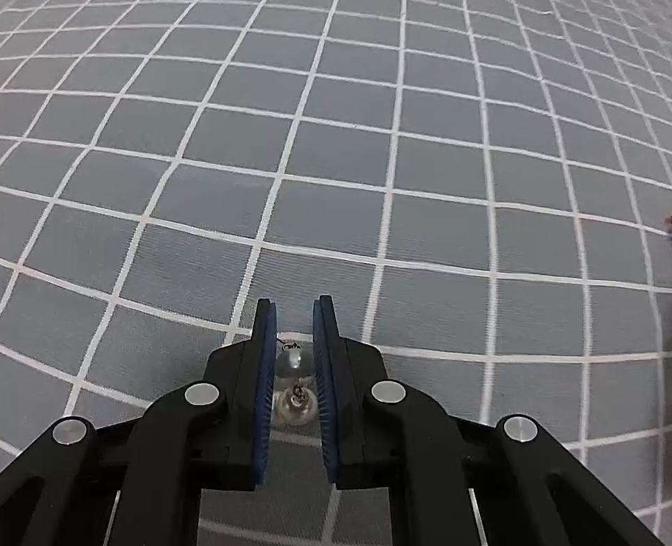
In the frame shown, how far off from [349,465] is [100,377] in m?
0.11

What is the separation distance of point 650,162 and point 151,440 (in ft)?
1.00

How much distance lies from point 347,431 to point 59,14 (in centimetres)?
34.7

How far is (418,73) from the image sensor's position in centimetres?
22.8

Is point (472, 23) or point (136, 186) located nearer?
point (136, 186)

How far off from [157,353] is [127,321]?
1.8 centimetres

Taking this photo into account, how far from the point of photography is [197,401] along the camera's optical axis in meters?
0.07

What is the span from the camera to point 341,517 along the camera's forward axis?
0.13 m

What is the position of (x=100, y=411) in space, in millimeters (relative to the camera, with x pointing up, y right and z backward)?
(-53, -82, -132)

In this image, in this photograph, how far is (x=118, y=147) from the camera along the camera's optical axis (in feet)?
0.60

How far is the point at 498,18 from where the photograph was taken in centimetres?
27.3

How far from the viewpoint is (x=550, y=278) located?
0.577 feet

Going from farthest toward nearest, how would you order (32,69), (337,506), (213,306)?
(32,69) > (213,306) > (337,506)

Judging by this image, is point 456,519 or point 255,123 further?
point 255,123

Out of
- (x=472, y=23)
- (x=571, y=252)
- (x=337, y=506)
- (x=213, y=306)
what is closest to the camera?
(x=337, y=506)

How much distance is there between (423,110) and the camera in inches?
8.40

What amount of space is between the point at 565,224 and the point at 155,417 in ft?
0.64

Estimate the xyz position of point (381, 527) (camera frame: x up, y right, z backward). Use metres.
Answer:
(-0.087, 0.017, -0.127)

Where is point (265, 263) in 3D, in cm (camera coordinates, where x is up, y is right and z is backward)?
(0.3, -2.8, -16.6)

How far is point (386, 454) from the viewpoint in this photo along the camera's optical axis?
2.78 inches

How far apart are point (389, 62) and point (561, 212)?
5.15 inches

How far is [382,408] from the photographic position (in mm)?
76
